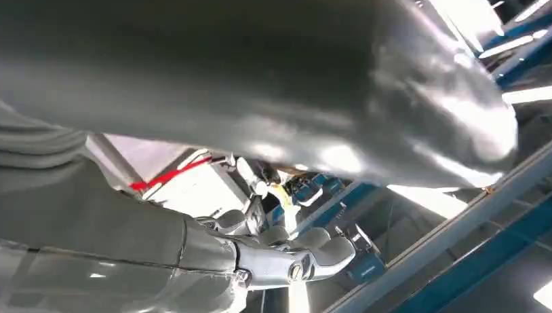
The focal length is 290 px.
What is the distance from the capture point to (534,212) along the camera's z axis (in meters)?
1.919

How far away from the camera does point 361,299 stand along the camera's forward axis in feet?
7.396

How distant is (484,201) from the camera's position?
220.2 centimetres

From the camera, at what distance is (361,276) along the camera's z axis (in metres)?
2.130

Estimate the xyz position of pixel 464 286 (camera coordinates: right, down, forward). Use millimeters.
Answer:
(1298, 899, 1983)

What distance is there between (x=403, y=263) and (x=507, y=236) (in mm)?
707

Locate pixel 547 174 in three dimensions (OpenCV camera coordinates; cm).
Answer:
(206.9, 13.5, 218.5)

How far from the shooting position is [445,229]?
222.5 centimetres

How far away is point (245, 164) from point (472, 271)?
1.727 meters

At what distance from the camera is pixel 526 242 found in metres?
1.943

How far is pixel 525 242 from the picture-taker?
1.943m

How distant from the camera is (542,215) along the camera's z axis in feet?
6.302

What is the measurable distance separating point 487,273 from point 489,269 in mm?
32

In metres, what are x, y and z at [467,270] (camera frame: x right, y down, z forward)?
(1.311, 0.780, 1.968)

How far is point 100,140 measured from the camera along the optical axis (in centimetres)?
191.2
